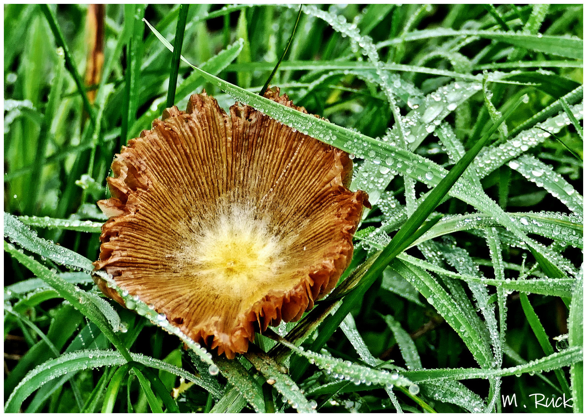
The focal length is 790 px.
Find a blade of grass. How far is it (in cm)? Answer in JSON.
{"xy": [400, 243], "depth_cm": 14.5}
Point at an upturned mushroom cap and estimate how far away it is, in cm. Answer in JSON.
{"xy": [228, 220], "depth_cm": 15.7}
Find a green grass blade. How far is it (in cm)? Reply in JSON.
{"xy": [512, 370], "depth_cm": 14.3}
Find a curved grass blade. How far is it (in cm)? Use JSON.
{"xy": [505, 37], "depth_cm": 18.4}
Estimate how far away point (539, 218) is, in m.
0.158
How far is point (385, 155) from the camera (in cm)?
15.4
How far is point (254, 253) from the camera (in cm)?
15.3
